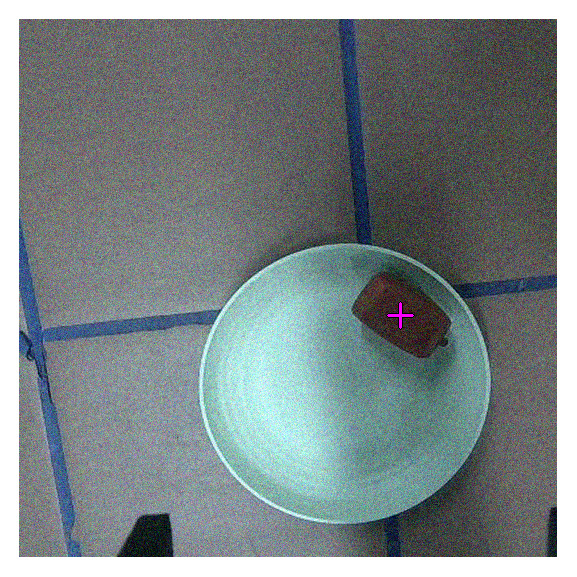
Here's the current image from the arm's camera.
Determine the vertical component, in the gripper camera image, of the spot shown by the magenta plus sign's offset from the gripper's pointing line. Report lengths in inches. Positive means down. -1.0
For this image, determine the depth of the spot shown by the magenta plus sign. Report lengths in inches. 15.4
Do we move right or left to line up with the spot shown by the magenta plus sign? right
